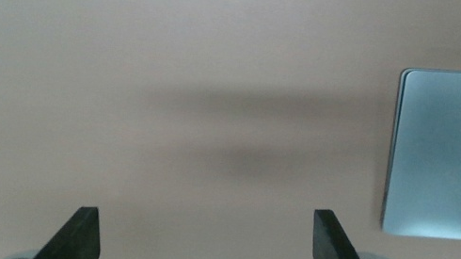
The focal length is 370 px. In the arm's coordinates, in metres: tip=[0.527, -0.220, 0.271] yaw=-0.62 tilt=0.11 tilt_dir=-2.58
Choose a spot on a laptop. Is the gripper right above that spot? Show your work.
Laptop: at (458, 161)
Going straight down, the gripper lands at: (232, 85)
Offset right in the image ≈ 0.272 m
Offset up in the image ≈ -0.095 m
Image right, in the arm's axes = (cos(yaw), sin(yaw)) = (cos(-0.62), sin(-0.62)) = (0.814, -0.581)
Image up, in the arm's axes = (-sin(yaw), cos(yaw)) = (0.581, 0.814)
Move = offset right · image right + offset up · image up = 0.272 · (0.814, -0.581) + (-0.095) · (0.581, 0.814) = (0.166, -0.235) m
Goal = tip + move = (0.527, -0.220) + (0.166, -0.235) = (0.693, -0.455) m
Distance to move = √(0.166² + (-0.235)²) = 0.288 m
Lined up (within 0.02 m)? 0.288 ≥ 0.02, so no
